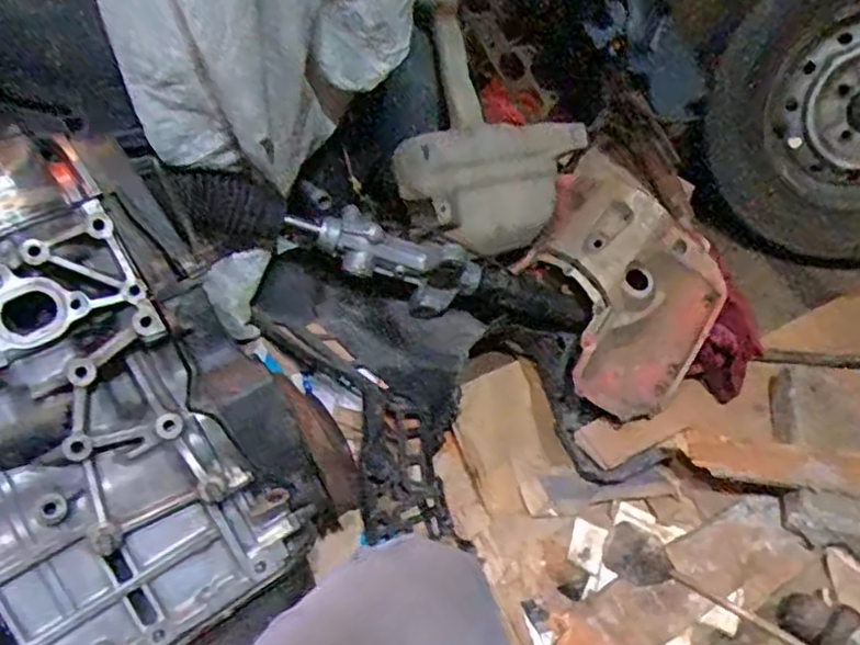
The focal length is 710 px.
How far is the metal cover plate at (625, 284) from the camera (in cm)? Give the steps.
Edge pixels: (686, 226), (580, 396)
True span ≈ 29.9 cm
Span in pixels = √((686 - 580)² + (396 - 226)²) = 200 px
Distance from the camera = focal length × true span / span in pixels = 710 × 29.9 / 200 = 106.1 cm
